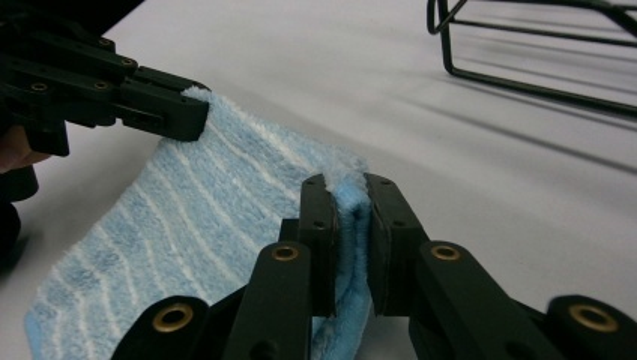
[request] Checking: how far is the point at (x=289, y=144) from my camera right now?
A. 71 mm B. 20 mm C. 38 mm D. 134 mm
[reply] D
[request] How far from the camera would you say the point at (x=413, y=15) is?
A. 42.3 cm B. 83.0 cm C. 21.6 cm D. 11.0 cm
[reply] C
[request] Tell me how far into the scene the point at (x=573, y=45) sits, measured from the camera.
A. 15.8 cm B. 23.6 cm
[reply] A
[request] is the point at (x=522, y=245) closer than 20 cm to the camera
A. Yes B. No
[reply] A
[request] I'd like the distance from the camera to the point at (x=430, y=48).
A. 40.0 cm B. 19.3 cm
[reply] B
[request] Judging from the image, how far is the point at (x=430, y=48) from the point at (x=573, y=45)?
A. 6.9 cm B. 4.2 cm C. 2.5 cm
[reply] A
